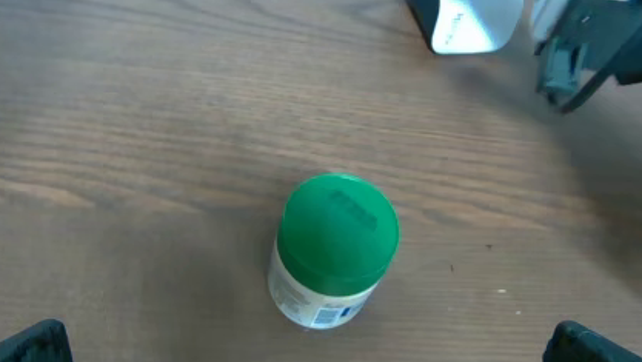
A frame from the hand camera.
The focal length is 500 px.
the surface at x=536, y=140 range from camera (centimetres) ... 45.6
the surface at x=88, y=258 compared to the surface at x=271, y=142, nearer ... surface at x=88, y=258
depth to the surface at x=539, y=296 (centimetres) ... 36.7
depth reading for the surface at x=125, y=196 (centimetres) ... 35.4
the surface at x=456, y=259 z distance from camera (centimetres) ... 37.2
